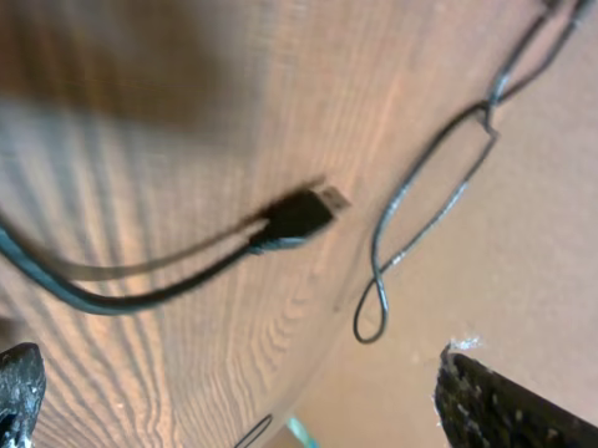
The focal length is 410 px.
how much sideways and how much vertical for the gripper to target the small connector located at (300, 213)
Use a full sentence.
Answer:
Relative to where the gripper currently aims, the small connector located at (300, 213) lies 2.2cm right and 0.8cm up.
depth from camera for the small connector located at (300, 213)
Use a full sentence.
Answer:
In this image, the depth of the small connector located at (300, 213) is roughly 15.5cm.
